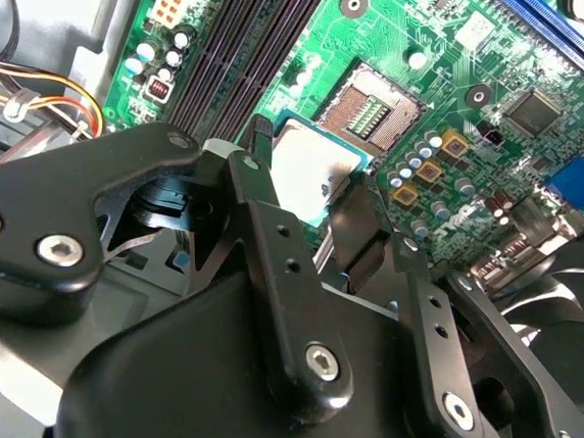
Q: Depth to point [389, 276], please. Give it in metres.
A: 0.112
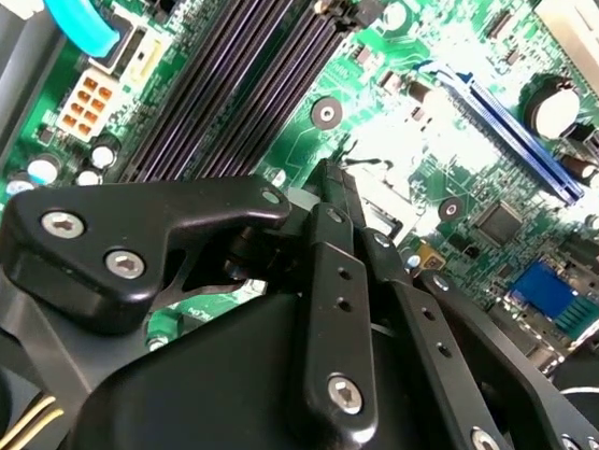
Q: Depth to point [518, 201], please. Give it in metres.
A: 0.198
